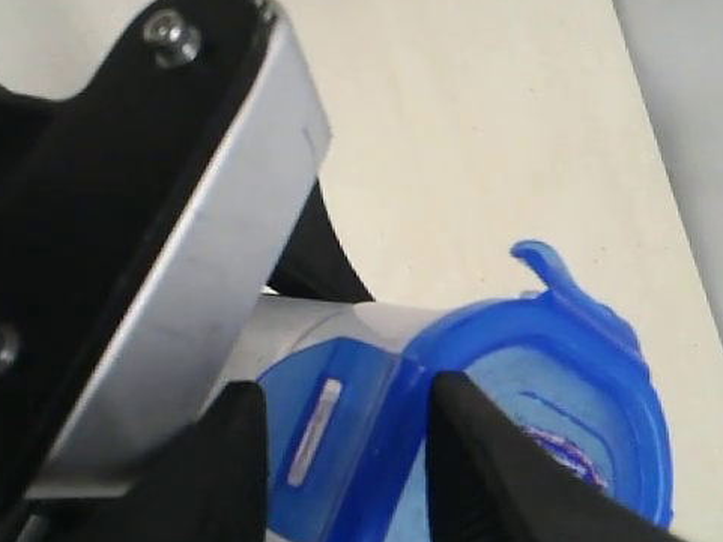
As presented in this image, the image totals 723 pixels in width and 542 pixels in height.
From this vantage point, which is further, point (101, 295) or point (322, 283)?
point (322, 283)

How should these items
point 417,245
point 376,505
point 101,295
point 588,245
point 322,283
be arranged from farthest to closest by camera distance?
point 588,245, point 417,245, point 322,283, point 376,505, point 101,295

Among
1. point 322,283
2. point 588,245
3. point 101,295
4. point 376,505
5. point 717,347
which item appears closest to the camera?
point 101,295

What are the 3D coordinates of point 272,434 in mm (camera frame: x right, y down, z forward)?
(-15, 28, 127)

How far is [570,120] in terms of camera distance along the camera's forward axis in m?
0.38

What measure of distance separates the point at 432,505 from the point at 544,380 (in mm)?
37

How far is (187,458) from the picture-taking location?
0.09 m

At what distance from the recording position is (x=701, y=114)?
1.520 ft

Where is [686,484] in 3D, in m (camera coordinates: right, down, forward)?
(0.206, 0.136, 0.494)

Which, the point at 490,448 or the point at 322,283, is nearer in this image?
the point at 490,448

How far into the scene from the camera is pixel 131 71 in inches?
3.63

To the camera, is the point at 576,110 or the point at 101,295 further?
the point at 576,110

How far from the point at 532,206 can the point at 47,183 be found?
0.31 meters

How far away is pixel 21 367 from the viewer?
8.3cm

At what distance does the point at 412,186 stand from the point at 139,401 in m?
0.24

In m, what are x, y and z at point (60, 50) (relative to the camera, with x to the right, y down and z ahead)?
(-0.093, -0.068, 0.223)

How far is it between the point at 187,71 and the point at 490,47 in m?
0.27

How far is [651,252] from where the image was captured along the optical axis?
0.44 m

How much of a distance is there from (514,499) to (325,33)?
23.4 cm

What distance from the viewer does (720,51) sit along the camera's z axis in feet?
1.43

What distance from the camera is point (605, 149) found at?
0.40 meters

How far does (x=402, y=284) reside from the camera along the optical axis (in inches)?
12.72

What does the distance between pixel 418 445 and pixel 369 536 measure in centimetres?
1.5
